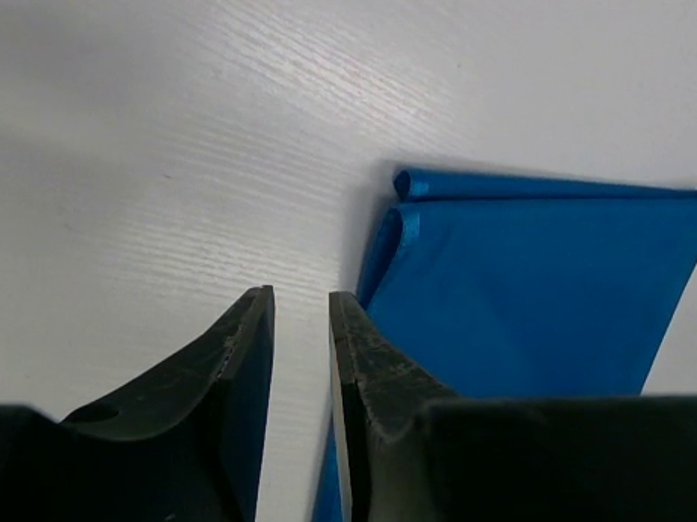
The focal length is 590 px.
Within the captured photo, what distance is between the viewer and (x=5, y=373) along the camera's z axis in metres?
0.213

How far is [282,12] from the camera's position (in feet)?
0.682

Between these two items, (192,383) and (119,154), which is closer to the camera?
(192,383)

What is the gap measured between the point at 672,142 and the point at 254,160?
254 millimetres

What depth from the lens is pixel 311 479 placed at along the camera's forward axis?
31.2 centimetres

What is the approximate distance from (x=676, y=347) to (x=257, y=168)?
0.360 m

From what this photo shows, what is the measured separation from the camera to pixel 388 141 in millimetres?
252

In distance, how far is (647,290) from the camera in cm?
36.7

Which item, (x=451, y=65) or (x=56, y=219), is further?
(x=451, y=65)

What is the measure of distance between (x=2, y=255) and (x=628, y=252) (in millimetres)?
312

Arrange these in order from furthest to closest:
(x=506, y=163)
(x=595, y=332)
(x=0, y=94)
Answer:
(x=595, y=332) > (x=506, y=163) > (x=0, y=94)

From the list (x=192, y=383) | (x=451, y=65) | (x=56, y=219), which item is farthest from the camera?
(x=451, y=65)

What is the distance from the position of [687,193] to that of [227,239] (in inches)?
10.83

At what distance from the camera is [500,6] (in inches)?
9.86

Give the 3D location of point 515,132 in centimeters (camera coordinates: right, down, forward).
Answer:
(8.0, -6.2, 28.4)

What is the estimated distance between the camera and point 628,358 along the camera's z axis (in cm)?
40.0

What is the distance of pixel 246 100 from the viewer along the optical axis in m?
0.215

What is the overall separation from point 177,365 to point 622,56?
0.288 meters

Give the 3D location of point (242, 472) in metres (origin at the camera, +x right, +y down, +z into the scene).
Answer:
(-0.016, 0.032, 0.090)

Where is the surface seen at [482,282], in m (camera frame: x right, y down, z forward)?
(0.065, 0.011, 0.295)

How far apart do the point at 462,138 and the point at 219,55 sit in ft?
0.391

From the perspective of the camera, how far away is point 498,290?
304mm

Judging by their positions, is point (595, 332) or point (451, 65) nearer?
point (451, 65)
